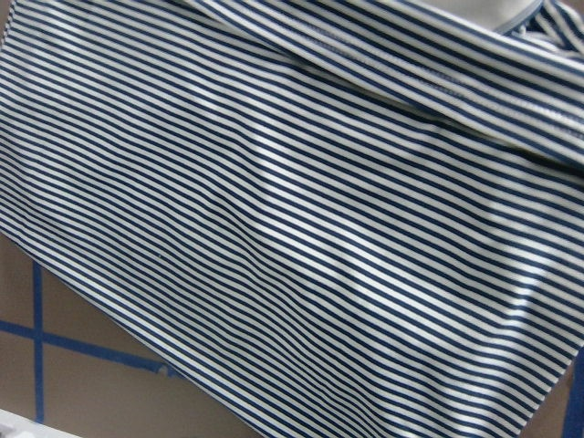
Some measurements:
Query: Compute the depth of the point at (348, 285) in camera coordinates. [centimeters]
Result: 23.5 cm
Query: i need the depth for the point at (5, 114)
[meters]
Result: 0.312 m
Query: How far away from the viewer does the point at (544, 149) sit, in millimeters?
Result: 197 mm
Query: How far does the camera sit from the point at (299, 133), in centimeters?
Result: 24.1 cm
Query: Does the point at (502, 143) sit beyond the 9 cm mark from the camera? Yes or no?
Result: Yes
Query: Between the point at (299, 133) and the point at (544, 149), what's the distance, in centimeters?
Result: 12.3 cm
